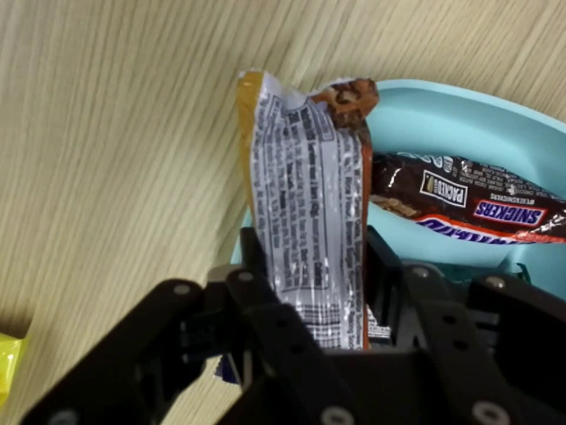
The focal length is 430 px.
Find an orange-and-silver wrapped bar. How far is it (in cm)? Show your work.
Location: (309, 170)
Opposite edges: (250, 208), (366, 212)
Span in pixels = sqrt((366 - 250)^2 + (212 - 208)^2) = 116 px
Actual span: about 4.0 cm
Distance = focal length * actual span / span in pixels = 430 * 4.0 / 116 = 14.8 cm
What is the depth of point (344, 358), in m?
0.094
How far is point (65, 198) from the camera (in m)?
0.224
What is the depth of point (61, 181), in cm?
22.1
